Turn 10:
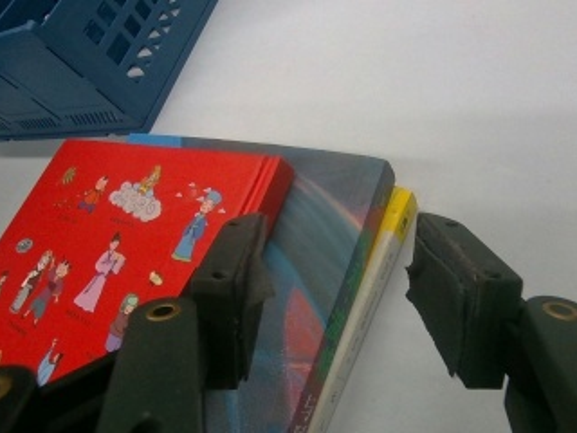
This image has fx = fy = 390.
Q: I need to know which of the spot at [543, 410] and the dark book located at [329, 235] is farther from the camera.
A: When the spot at [543, 410] and the dark book located at [329, 235] are compared by camera distance, the farther is the dark book located at [329, 235].
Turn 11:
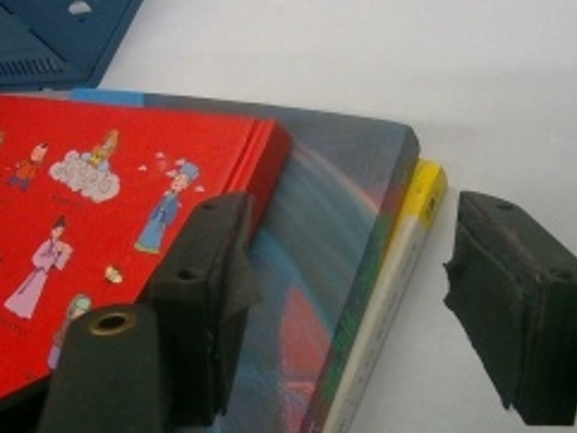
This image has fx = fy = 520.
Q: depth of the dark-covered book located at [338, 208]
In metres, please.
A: The distance between the lens and the dark-covered book located at [338, 208] is 0.157 m.
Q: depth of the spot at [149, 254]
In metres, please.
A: Looking through the camera, the spot at [149, 254] is about 0.162 m away.
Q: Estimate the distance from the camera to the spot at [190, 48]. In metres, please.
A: The z-distance from the camera to the spot at [190, 48] is 0.278 m.
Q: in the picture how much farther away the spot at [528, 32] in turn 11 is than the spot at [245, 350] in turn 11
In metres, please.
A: Depth-wise, the spot at [528, 32] in turn 11 exceeds the spot at [245, 350] in turn 11 by 0.043 m.
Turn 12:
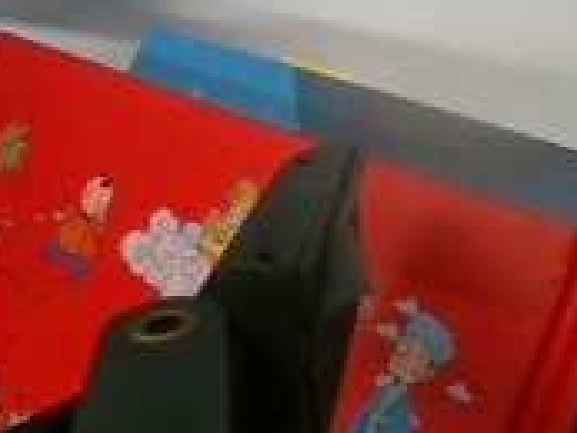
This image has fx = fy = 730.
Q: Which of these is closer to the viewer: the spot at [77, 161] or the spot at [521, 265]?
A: Of the spot at [77, 161] and the spot at [521, 265], the shallower in depth is the spot at [521, 265].
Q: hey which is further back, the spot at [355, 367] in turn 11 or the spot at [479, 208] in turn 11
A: Of the spot at [355, 367] in turn 11 and the spot at [479, 208] in turn 11, the camera is farther from the spot at [355, 367] in turn 11.
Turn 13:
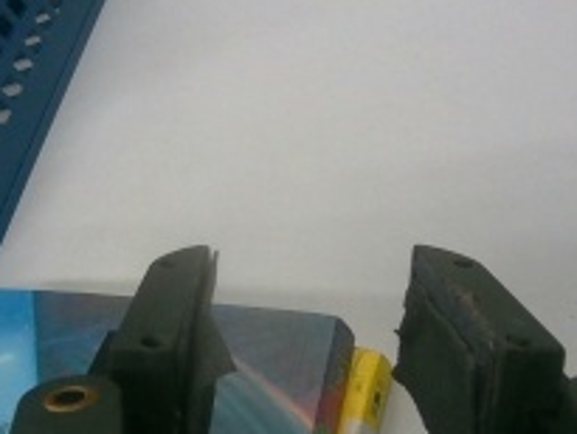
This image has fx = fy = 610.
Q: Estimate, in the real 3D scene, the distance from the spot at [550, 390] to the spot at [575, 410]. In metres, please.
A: The 3D distance between the spot at [550, 390] and the spot at [575, 410] comes to 0.005 m.
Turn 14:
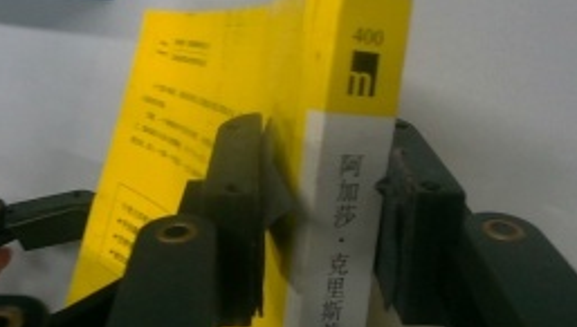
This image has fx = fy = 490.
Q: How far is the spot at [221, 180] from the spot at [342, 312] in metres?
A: The estimated distance from the spot at [342, 312] to the spot at [221, 180] is 0.031 m.
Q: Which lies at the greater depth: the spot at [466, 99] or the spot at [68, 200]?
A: Comparing how far the spot at [466, 99] and the spot at [68, 200] are from the camera, the farther is the spot at [68, 200].
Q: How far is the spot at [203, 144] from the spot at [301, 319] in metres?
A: From the spot at [203, 144] to the spot at [301, 319] it is 0.088 m.
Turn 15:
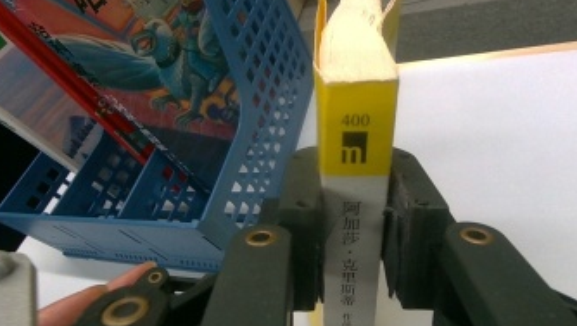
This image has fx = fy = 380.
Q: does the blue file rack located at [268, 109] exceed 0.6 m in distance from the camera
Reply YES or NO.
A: NO
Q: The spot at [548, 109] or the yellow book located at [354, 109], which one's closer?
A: Looking at the yellow book located at [354, 109] and the spot at [548, 109], the camera sits closer to the yellow book located at [354, 109].
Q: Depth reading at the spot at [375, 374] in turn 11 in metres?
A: Along the camera's viewing axis, the spot at [375, 374] in turn 11 is 0.164 m out.
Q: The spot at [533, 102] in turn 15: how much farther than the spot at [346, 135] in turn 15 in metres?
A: Taking the spot at [346, 135] in turn 15 as the reference, the spot at [533, 102] in turn 15 is farther away by 0.238 m.
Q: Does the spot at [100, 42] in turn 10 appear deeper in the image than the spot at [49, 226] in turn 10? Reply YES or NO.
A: YES
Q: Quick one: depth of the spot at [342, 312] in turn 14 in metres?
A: Judging by eye, the spot at [342, 312] in turn 14 is 0.086 m from the camera.
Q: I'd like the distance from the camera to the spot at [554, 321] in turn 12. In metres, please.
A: Measured from the camera, the spot at [554, 321] in turn 12 is 0.098 m away.
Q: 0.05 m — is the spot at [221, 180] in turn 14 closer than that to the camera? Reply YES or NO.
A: NO
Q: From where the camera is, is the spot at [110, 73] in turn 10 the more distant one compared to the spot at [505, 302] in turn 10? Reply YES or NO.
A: YES
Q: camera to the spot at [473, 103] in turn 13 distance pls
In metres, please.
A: Seen from the camera, the spot at [473, 103] in turn 13 lies at a depth of 0.230 m.
